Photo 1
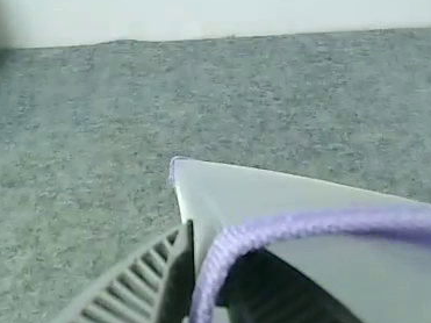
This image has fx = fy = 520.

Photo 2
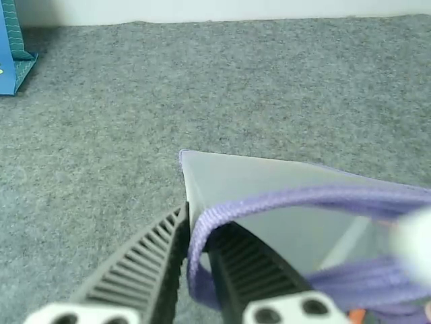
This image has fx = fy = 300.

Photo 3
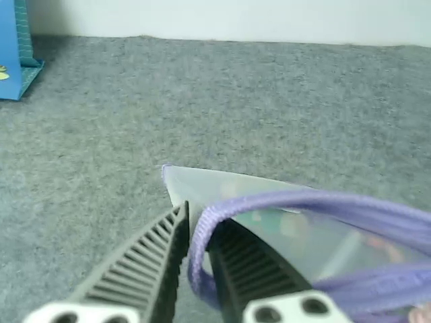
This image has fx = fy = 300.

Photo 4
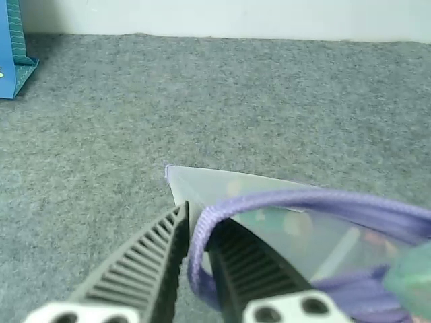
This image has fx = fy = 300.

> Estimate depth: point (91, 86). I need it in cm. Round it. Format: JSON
{"answer_cm": 39}
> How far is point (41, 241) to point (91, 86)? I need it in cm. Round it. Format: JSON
{"answer_cm": 21}
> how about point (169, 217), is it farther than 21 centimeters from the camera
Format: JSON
{"answer": false}
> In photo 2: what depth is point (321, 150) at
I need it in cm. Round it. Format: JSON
{"answer_cm": 32}
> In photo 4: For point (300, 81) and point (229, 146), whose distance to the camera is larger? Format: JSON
{"answer": "point (300, 81)"}
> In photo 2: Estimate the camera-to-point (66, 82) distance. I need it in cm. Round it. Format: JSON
{"answer_cm": 38}
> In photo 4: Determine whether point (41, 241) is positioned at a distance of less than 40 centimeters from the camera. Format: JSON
{"answer": true}
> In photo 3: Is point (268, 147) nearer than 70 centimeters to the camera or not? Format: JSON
{"answer": true}
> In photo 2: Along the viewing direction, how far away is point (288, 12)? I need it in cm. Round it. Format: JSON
{"answer_cm": 45}
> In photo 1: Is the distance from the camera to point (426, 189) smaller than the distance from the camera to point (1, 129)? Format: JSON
{"answer": true}
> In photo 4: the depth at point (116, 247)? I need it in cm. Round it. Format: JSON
{"answer_cm": 27}
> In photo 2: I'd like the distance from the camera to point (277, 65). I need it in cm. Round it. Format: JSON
{"answer_cm": 40}
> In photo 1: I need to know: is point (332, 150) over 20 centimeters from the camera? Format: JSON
{"answer": true}
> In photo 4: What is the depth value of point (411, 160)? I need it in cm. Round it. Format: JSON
{"answer_cm": 34}
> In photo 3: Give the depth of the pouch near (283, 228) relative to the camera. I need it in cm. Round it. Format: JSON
{"answer_cm": 26}
